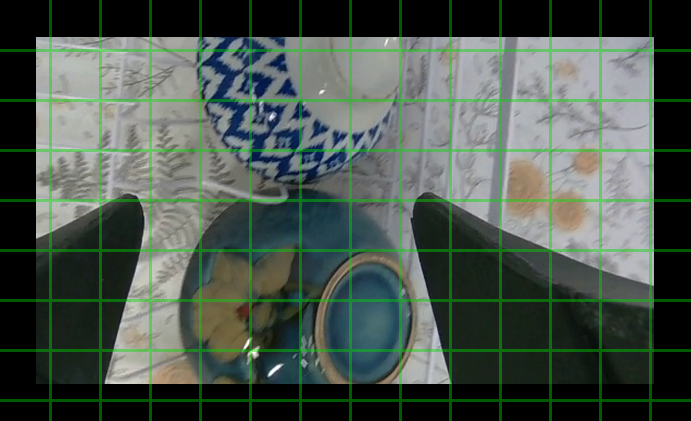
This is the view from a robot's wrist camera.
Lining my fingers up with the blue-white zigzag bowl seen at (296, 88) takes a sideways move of 0.9 cm to the right.
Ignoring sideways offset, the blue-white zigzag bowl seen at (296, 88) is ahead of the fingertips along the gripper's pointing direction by 6.8 cm.
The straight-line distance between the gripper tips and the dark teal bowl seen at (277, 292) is 6.4 cm.
